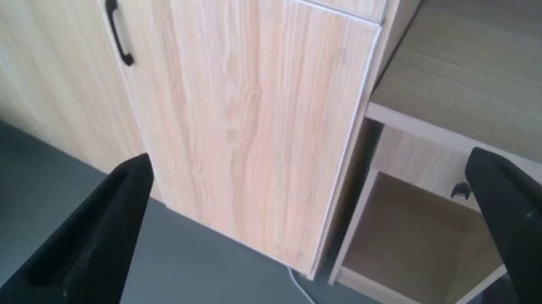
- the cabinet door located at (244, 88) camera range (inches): 25.2
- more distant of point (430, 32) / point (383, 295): point (383, 295)
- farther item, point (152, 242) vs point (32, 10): point (152, 242)
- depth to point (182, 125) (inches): 31.5
